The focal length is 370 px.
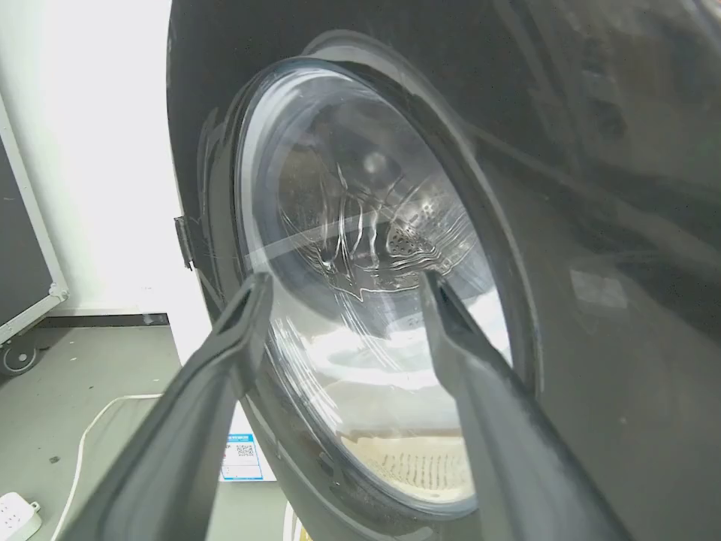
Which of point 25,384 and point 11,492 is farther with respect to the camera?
point 25,384

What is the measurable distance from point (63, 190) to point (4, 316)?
0.346 meters

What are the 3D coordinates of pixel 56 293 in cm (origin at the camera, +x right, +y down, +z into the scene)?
(-86.5, 6.6, 99.8)

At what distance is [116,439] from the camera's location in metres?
0.746

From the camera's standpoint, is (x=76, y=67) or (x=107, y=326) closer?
(x=76, y=67)

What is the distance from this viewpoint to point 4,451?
72.3cm

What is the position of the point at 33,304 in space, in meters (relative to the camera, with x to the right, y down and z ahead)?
(-0.871, 0.092, 0.928)

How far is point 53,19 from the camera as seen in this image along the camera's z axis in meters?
0.751

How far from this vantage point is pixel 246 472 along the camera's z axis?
608 mm

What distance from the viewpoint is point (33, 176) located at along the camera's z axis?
2.990 feet

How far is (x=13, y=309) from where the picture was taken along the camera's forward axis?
873 millimetres

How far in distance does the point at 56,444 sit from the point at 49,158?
69.3 centimetres

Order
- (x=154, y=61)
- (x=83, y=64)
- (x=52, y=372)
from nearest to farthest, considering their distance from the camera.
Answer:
(x=154, y=61) → (x=83, y=64) → (x=52, y=372)

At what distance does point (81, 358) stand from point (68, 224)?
379 mm

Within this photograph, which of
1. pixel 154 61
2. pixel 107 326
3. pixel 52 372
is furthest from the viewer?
pixel 107 326

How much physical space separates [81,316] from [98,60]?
30.26 inches

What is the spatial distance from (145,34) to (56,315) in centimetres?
114.0

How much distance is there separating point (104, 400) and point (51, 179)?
593 mm

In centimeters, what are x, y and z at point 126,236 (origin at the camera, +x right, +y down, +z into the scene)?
(-66.0, -9.5, 100.0)

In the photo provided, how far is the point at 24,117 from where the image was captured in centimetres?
84.4

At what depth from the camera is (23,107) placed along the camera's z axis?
832 mm

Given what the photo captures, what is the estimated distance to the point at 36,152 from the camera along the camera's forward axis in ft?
2.901

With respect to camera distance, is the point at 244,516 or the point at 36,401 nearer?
the point at 244,516
